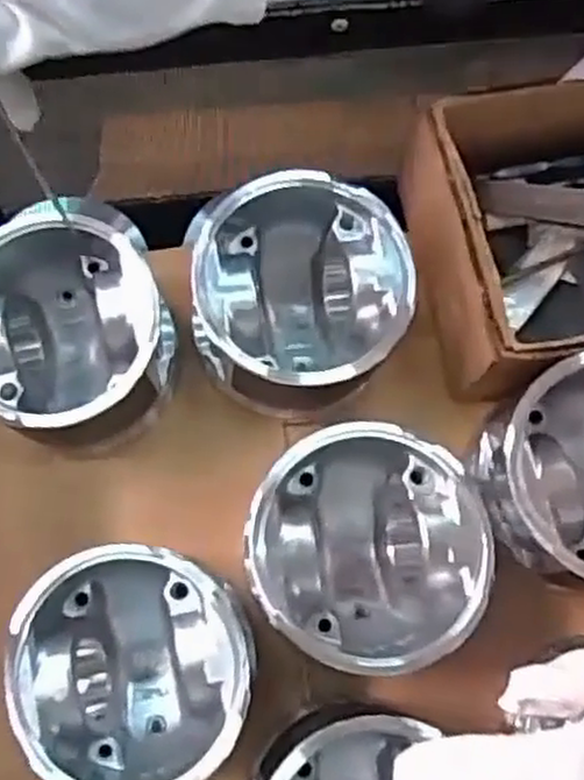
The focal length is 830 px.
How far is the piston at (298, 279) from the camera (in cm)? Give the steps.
Edges: (298, 169), (298, 418)
Real span ≈ 13.8 cm
Span in pixels = 418 − 169 = 249 px
Distance = focal length × real span ÷ span in pixels = 830 × 13.8 ÷ 249 = 46.0 cm
